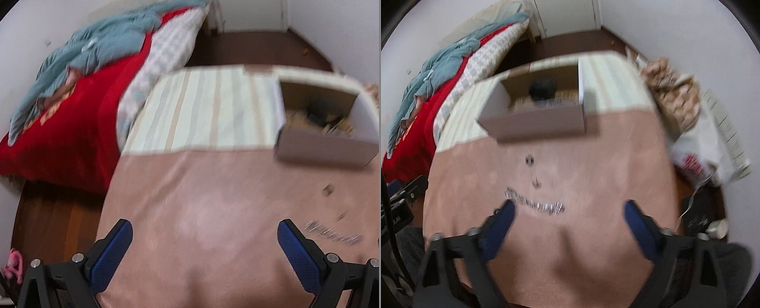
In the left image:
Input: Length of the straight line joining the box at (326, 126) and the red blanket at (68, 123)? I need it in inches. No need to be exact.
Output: 24
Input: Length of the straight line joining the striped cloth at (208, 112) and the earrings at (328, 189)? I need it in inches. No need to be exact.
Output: 10
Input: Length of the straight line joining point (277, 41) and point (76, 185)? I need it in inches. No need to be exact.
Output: 86
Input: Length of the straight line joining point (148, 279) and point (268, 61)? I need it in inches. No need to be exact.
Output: 62
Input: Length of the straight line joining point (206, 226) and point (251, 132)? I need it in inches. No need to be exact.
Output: 7
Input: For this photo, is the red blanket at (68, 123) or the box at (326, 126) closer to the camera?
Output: box
